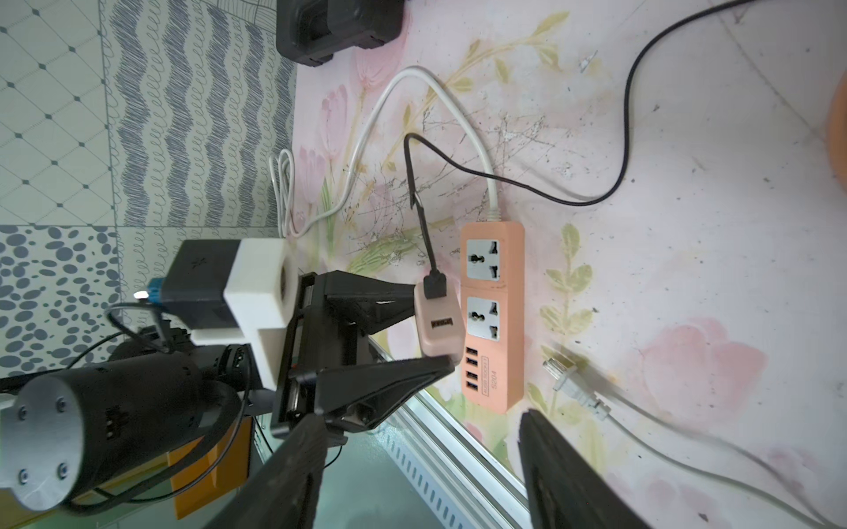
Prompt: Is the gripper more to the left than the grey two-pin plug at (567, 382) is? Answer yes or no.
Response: yes

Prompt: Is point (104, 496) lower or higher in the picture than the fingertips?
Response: lower

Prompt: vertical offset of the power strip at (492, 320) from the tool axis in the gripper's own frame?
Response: 2.9 inches down

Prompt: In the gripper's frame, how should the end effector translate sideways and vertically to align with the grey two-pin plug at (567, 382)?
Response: 4.4 inches to the right, then 3.6 inches down

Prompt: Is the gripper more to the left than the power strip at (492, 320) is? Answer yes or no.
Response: yes

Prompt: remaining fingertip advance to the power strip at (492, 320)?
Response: 5.9 inches

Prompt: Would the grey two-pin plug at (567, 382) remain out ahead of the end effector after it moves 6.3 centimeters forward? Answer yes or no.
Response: yes

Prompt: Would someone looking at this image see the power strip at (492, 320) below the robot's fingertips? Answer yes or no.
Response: no

